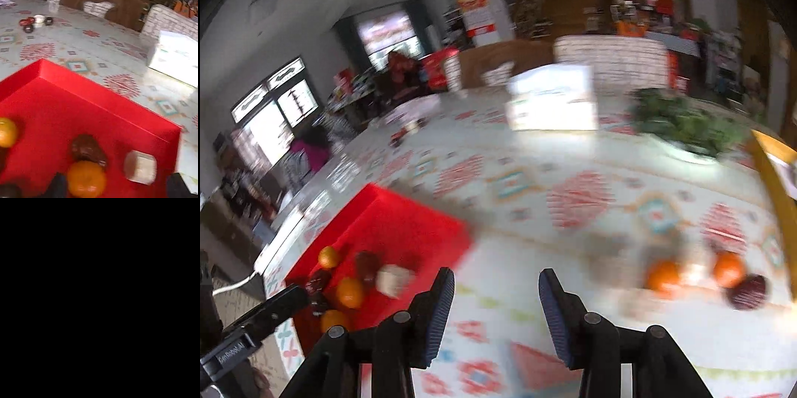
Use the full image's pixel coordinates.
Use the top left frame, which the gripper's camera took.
Please work out how wide the pale cut chunk at (140, 167) is.
a: 0.037 m
b: 0.023 m
a

Identify the one closer to the camera: the white tissue box at (179, 58) or the red tray at (54, 90).
a: the red tray
b: the white tissue box
a

Now determine: the pale cut chunk at (140, 167) or the dark round fruit at (7, 195), which is farther from the camera?
a: the dark round fruit
b: the pale cut chunk
b

